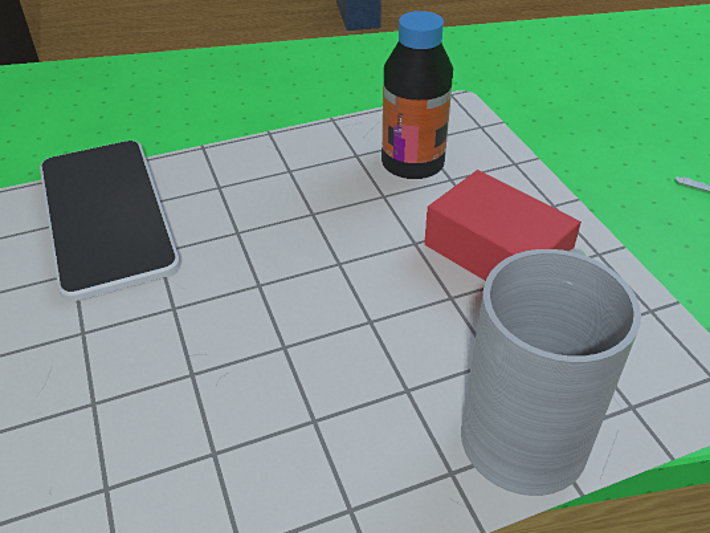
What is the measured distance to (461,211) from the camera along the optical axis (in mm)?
471

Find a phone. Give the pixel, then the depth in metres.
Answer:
(105, 220), 0.509 metres

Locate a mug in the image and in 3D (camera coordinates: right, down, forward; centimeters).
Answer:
[533,390], at (7.6, 5.3, 31.2)

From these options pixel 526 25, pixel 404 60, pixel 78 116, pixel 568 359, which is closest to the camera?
pixel 568 359

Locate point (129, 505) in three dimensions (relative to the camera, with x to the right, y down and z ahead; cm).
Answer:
(-11.2, 11.8, 36.5)

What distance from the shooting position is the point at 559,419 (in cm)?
32.2

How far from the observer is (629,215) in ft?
1.72

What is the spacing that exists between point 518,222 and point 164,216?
242 millimetres

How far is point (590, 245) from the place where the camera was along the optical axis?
50.0 centimetres

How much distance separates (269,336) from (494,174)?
22.6 cm

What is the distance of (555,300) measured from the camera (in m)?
0.36

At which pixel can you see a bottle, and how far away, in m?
[416,98], 0.506 m

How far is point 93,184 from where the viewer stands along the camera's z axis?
1.765 feet

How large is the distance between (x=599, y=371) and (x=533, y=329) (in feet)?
0.25

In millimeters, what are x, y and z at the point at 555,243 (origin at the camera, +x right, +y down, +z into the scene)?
(123, -14, 449)

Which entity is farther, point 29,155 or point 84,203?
point 29,155

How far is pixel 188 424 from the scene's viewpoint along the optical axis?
0.40 m

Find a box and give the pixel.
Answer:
(493, 224)

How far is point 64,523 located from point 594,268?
280mm

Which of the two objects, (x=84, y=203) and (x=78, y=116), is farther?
(x=78, y=116)

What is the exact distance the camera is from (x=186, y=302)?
0.46m
